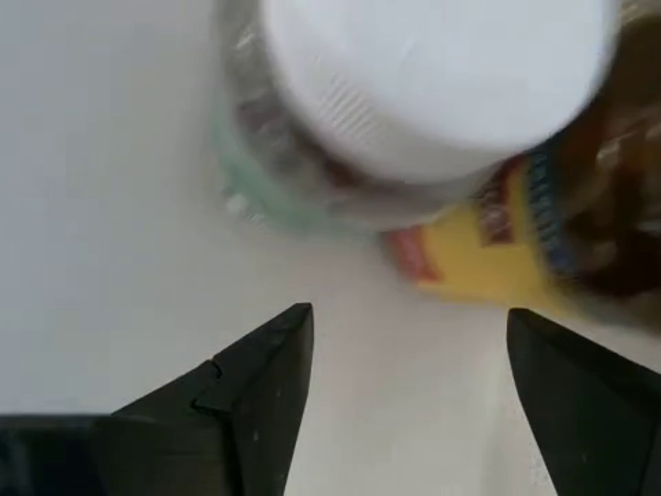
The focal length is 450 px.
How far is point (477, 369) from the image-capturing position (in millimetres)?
190

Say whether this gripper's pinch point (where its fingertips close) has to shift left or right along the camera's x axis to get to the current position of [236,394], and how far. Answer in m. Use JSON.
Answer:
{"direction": "left", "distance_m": 0.035}

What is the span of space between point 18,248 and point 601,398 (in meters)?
0.161

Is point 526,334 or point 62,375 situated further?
point 62,375

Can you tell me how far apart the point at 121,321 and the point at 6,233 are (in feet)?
0.139

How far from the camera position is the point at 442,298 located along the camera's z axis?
187 millimetres

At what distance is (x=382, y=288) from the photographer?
179mm

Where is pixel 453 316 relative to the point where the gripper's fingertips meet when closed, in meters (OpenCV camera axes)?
(0.032, 0.009, 0.080)

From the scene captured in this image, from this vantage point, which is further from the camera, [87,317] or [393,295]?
[393,295]

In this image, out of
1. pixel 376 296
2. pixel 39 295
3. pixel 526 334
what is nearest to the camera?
pixel 526 334

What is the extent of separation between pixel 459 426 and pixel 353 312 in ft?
0.230

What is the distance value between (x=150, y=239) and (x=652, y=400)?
146 mm

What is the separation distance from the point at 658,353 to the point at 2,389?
29.9 cm

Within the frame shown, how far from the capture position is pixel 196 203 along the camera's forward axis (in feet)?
0.529

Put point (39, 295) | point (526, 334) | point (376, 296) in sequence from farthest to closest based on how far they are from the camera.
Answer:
point (376, 296) → point (39, 295) → point (526, 334)

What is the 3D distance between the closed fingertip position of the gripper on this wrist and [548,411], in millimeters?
35

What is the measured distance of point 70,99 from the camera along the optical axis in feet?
0.498

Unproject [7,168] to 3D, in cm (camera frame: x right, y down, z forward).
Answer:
(-9.8, -2.4, 14.6)

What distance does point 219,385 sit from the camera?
0.221 ft

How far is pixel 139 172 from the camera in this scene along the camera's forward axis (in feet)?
0.513

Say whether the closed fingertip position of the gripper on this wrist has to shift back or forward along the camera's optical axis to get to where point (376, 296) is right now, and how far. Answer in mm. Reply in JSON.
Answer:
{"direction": "forward", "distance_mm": 71}

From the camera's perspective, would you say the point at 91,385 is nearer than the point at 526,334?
No

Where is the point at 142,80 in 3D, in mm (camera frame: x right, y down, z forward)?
(-63, -57, 158)

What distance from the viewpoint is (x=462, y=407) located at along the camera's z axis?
0.612 ft

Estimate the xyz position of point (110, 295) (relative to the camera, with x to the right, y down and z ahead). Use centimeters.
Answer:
(-7.1, 1.6, 15.3)

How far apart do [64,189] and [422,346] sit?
5.51 inches

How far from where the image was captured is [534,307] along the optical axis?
11.2 centimetres
